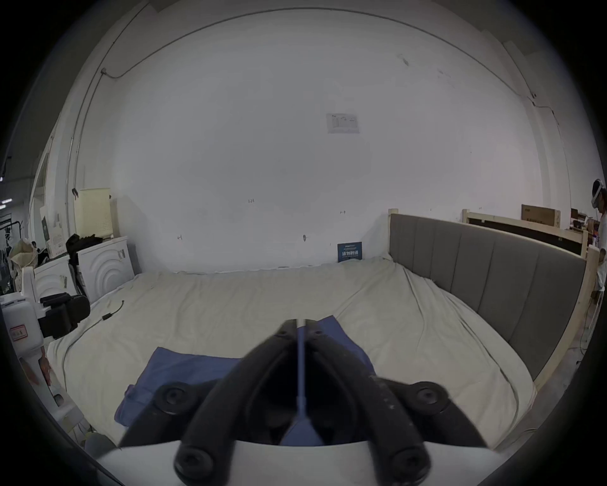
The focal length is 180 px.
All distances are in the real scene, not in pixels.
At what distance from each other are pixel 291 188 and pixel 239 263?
0.638 meters

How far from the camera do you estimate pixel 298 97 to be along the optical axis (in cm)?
99.9

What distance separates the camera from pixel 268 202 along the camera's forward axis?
3.801 feet

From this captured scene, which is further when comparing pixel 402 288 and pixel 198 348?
pixel 402 288

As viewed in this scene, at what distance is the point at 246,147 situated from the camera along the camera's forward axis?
1077 millimetres

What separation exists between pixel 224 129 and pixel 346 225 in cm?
111.7

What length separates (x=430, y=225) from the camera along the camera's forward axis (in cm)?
65.7

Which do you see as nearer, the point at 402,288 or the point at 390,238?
the point at 402,288

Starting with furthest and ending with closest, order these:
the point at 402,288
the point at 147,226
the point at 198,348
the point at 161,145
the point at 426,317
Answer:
the point at 147,226 > the point at 161,145 > the point at 402,288 > the point at 426,317 > the point at 198,348

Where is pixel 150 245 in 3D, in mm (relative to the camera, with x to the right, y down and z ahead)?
(-1351, 18, 1207)

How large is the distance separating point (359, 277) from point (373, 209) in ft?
1.786

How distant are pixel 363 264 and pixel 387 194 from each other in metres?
0.529

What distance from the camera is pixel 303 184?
3.729 feet

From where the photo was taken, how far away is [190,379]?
12.27 inches

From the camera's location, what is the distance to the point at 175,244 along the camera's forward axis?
1205 millimetres

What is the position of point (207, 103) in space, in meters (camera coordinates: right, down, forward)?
(-0.742, -1.082, 0.977)

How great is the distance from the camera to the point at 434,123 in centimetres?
101.6

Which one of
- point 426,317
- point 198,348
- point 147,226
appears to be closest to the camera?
point 198,348

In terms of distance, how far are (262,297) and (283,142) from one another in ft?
3.165

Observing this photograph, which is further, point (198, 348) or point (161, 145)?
point (161, 145)

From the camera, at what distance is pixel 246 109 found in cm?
101.0

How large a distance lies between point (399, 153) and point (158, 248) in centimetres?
206.7

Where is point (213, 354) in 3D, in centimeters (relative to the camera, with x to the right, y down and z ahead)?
(-26.3, 32.3, 41.7)
